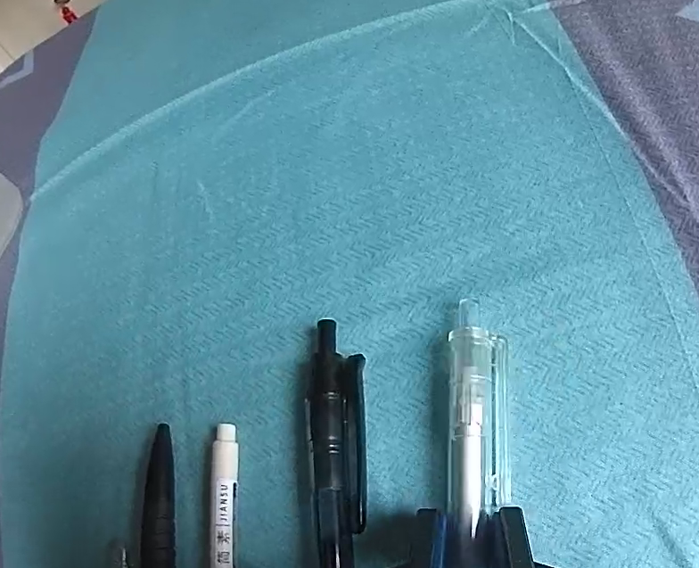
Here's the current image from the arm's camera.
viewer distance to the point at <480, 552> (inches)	3.9
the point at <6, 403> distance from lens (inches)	7.7
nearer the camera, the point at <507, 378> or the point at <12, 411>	point at <507, 378>
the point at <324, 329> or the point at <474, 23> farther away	point at <474, 23>
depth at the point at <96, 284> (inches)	7.9
